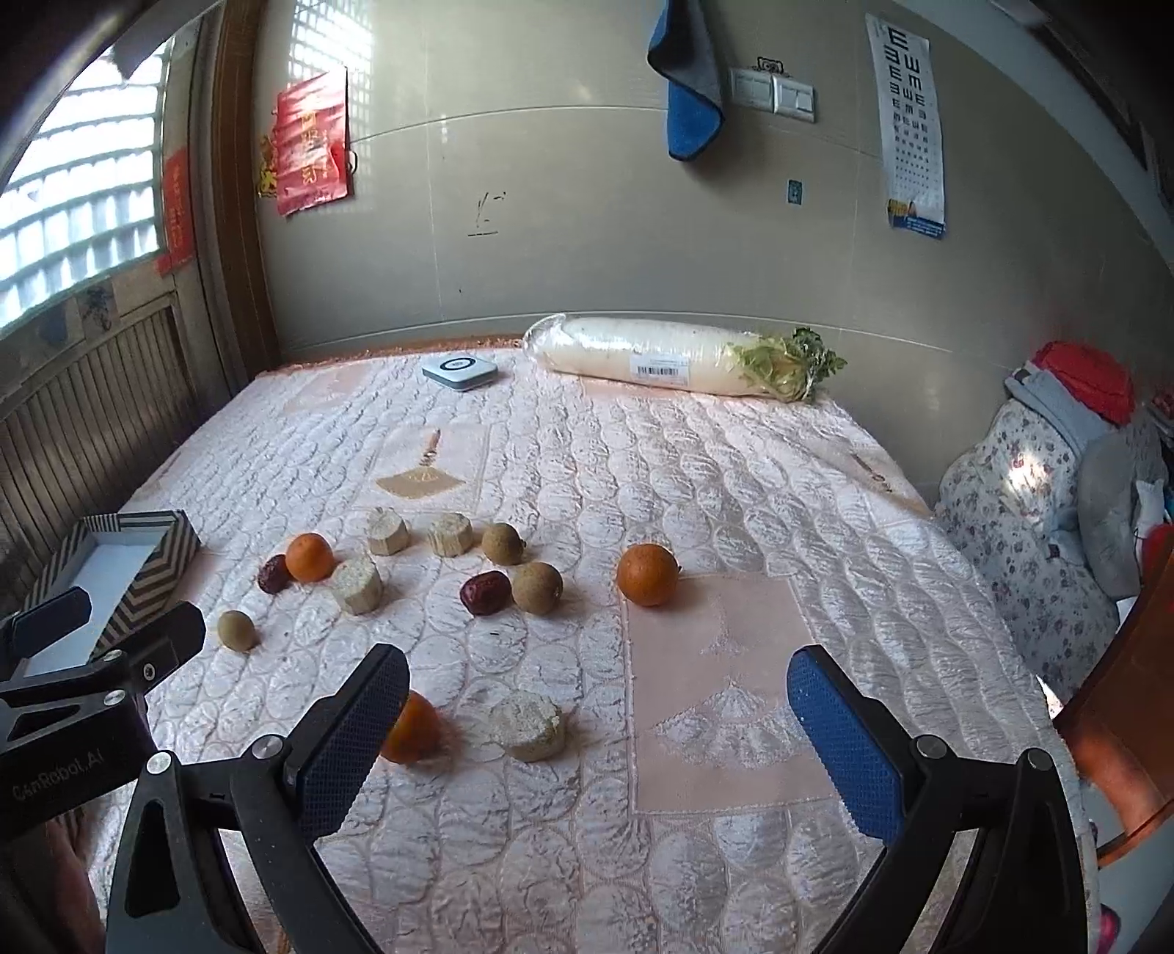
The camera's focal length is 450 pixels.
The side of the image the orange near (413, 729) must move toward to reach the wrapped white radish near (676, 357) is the right.
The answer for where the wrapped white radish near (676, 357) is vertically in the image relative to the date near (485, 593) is up.
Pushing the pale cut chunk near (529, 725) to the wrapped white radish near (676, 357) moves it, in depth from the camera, farther
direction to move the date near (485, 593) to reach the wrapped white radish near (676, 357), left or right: right
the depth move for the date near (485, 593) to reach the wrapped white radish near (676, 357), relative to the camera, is farther
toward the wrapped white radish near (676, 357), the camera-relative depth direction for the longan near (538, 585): farther
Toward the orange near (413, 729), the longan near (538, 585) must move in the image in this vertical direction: down.
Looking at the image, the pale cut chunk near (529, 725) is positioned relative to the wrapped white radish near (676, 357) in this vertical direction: down.
